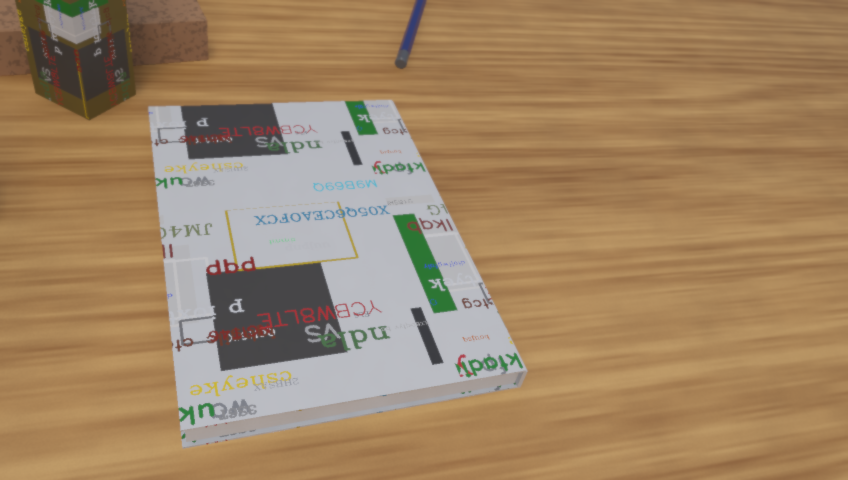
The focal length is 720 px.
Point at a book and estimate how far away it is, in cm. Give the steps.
Position in the image: (313, 270)
Edges: (165, 278), (465, 247)
Size in the image = sqrt((465 - 165)^2 + (278 - 247)^2) = 302 px
Physical size ≈ 14.3 cm
Distance from the camera = focal length * physical size / size in the image = 720 * 14.3 / 302 = 34.1 cm
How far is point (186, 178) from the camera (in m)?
0.37
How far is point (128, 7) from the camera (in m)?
0.45
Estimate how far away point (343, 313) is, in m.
0.32
